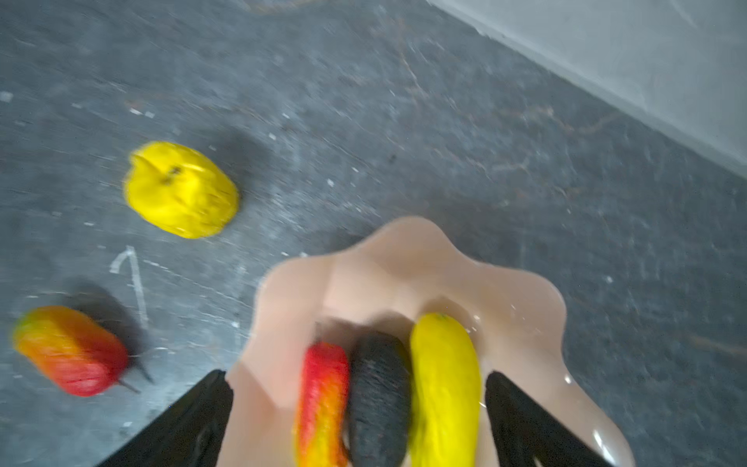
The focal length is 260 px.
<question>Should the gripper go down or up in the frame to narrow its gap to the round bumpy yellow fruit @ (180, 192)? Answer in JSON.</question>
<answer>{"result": "up"}</answer>
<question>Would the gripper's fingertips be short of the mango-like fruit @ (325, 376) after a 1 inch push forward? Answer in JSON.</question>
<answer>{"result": true}</answer>
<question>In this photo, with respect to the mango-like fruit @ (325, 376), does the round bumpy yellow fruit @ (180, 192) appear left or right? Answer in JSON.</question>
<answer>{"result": "left"}</answer>
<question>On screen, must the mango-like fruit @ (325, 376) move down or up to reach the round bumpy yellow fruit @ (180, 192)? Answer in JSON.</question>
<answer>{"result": "up"}</answer>
